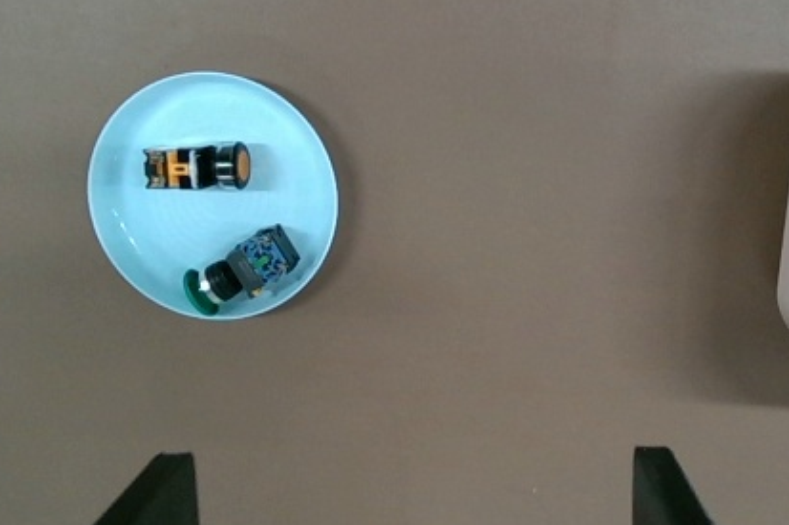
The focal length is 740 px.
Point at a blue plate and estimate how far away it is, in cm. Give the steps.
Location: (125, 228)
Edge pixels: (88, 196), (339, 196)
Size in pixels = 339 - 88 = 251 px
Actual size ≈ 18.8 cm
Depth = focal length · actual size / size in pixels = 740 · 18.8 / 251 = 55.4 cm
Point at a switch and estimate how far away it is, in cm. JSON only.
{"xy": [199, 165], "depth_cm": 51.8}
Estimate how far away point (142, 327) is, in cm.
58.2
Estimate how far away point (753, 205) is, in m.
0.547
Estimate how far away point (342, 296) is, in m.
0.571
